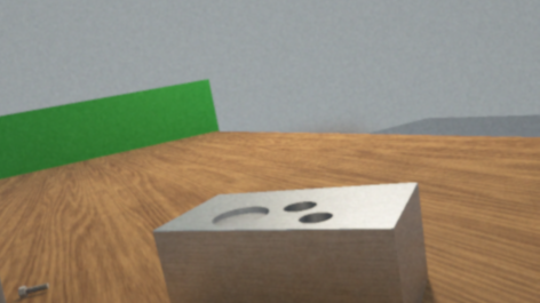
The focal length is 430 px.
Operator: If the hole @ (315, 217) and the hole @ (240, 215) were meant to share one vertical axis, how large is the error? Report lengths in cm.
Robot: 5
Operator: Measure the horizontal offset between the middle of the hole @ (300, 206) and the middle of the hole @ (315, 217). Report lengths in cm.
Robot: 3
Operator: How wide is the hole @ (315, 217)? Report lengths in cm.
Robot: 2
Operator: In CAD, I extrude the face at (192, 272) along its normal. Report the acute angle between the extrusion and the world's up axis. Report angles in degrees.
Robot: 90
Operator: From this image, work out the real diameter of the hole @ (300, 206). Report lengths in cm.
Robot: 2
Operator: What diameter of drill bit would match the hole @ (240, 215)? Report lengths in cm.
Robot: 4
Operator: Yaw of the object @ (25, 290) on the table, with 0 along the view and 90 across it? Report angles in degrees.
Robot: 76
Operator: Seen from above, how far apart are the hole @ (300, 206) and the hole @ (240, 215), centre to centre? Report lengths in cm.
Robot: 4
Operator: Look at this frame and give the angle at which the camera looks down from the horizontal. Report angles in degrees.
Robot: 8
